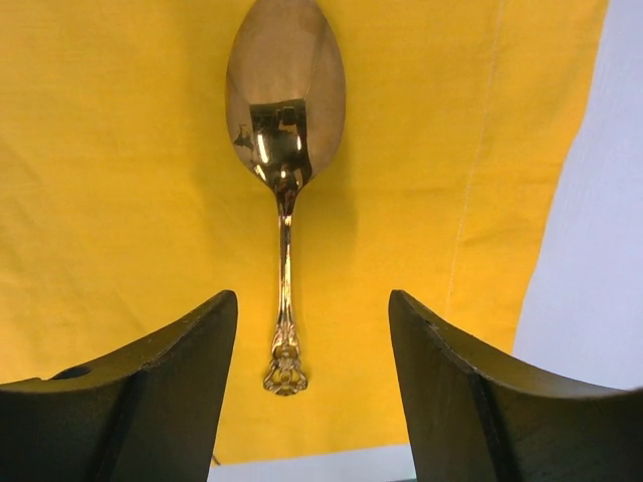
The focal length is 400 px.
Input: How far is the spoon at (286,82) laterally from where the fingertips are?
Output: left by 0.008 meters
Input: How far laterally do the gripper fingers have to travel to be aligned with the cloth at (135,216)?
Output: left by 0.074 meters
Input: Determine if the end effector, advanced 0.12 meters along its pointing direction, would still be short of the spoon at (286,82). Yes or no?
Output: no
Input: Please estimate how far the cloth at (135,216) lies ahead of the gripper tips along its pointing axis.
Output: 0.035 meters
